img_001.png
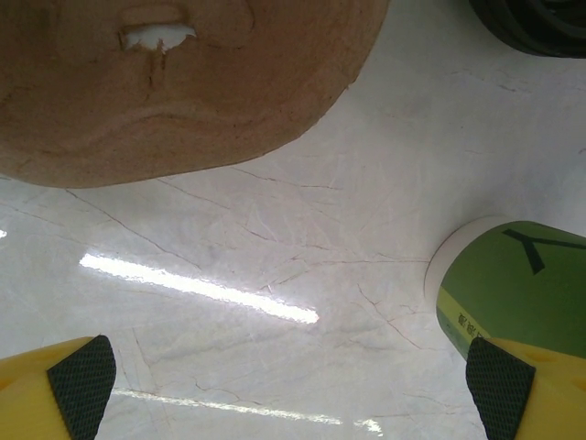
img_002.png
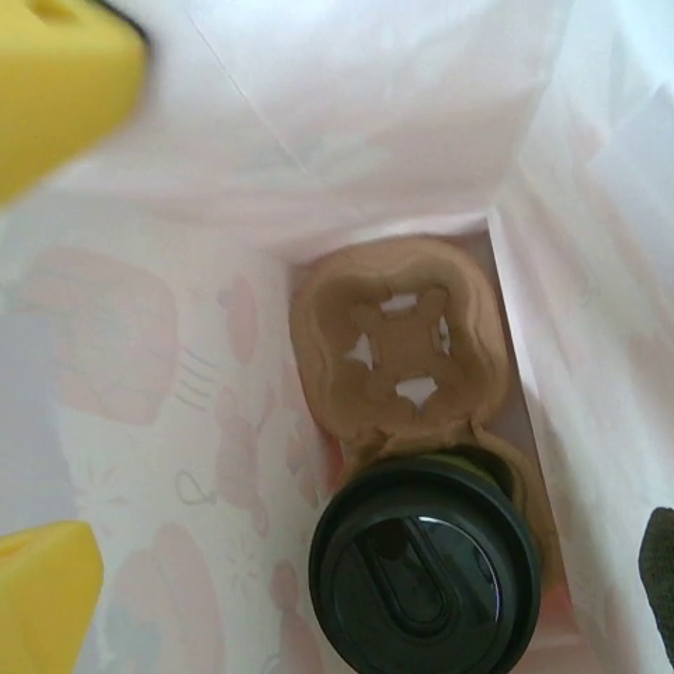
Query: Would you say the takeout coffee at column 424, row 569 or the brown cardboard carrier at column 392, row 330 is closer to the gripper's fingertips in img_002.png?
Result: The takeout coffee.
